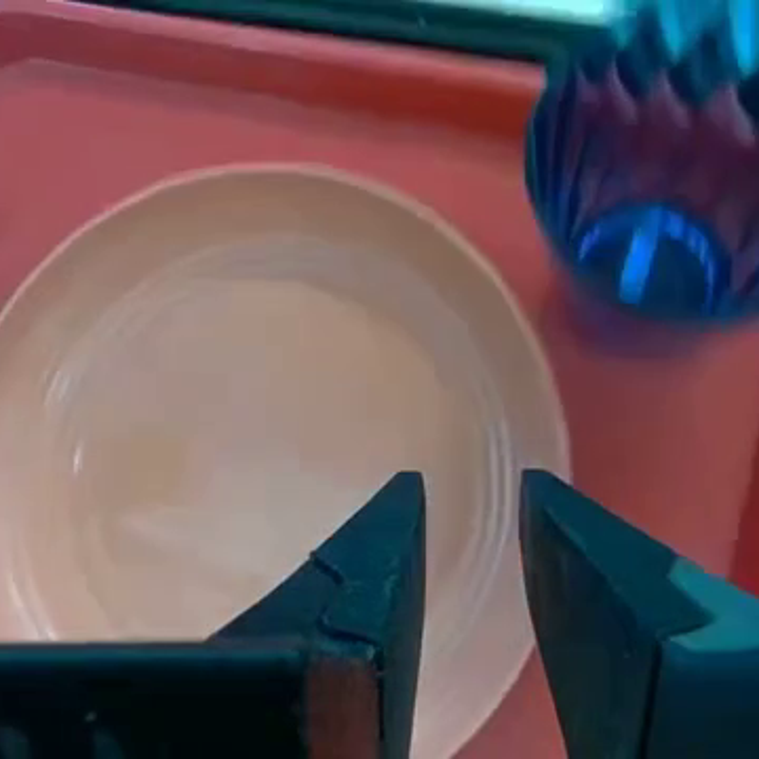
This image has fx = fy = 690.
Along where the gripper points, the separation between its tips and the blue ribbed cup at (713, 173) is 14.4 centimeters.
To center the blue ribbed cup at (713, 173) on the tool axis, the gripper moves 9.0 centimeters right and 4.1 centimeters up.
